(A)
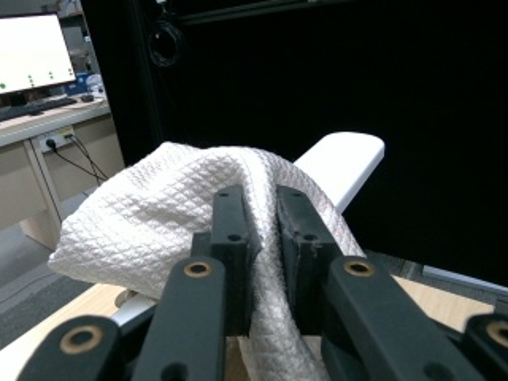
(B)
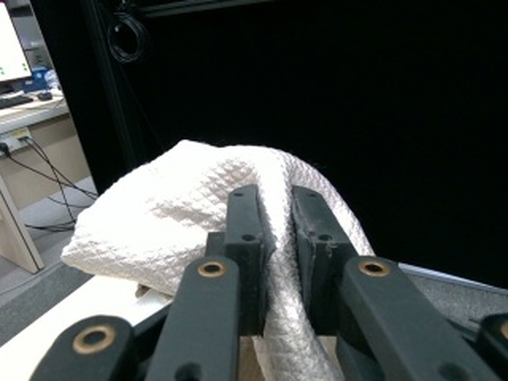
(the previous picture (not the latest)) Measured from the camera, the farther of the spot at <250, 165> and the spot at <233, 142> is the spot at <233, 142>.
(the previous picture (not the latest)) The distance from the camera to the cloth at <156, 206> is 0.126 m.
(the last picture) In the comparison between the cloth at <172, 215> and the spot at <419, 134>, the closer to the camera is the cloth at <172, 215>.
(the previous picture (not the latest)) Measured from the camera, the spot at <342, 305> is 0.065 m away.
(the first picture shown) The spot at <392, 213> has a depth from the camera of 1.255 m.
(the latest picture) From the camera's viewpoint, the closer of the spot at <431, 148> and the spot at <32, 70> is the spot at <431, 148>.
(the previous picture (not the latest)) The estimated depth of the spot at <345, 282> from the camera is 0.067 m.
